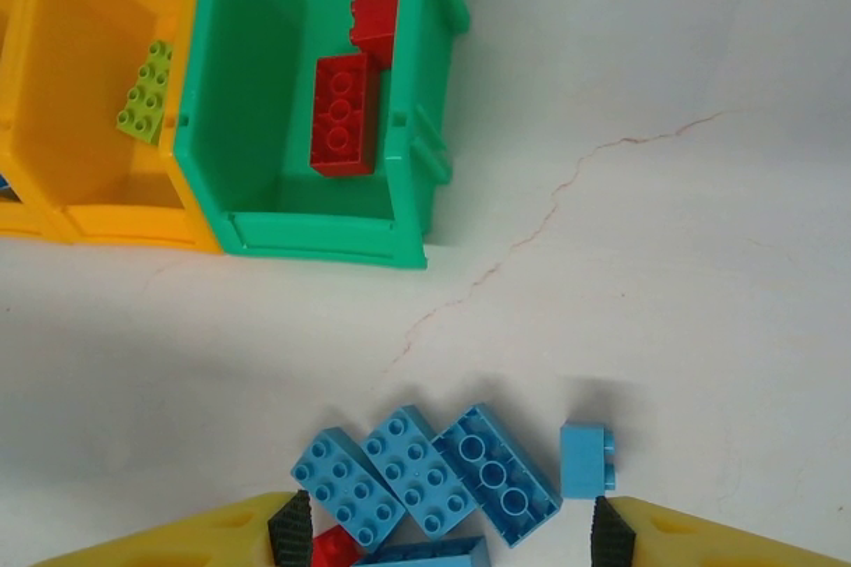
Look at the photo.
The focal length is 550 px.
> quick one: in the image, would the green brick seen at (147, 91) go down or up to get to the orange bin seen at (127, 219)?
down
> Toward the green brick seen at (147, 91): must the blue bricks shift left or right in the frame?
left
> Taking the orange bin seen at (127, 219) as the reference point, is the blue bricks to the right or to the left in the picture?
right
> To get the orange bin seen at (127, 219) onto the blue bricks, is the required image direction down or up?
down
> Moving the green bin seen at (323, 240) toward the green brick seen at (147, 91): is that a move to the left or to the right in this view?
left
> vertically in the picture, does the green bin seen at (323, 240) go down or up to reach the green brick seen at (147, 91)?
up
